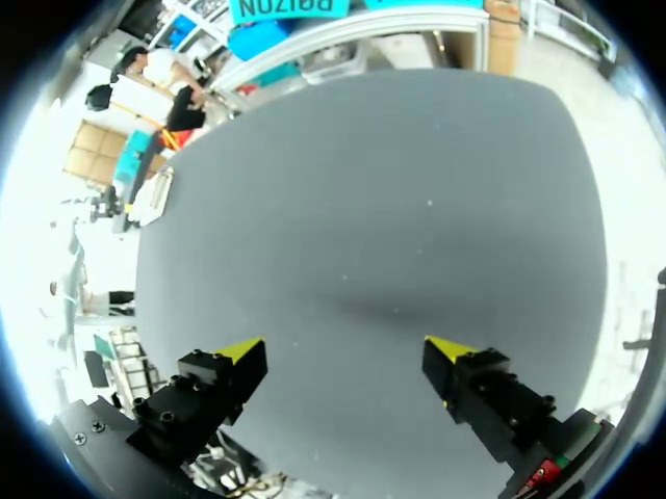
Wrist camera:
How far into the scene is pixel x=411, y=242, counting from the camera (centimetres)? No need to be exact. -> 22 cm
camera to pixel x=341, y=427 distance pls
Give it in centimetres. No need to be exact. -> 21 cm
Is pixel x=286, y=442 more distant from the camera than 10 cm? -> yes
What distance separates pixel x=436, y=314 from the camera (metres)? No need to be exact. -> 0.20 m
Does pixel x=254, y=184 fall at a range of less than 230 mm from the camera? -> no
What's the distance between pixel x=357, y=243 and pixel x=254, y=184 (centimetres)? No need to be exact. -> 20 cm
